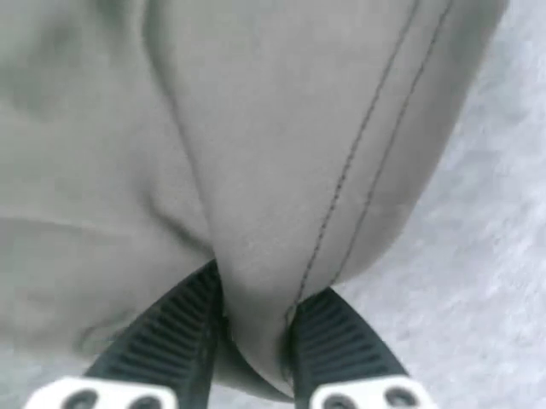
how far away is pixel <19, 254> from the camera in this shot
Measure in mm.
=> About 142 mm
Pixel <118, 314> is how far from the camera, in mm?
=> About 155 mm
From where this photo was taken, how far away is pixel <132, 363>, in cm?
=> About 8.2 cm
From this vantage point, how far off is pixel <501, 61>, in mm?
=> About 162 mm
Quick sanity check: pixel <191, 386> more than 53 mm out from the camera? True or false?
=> True
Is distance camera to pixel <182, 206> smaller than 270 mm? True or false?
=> True
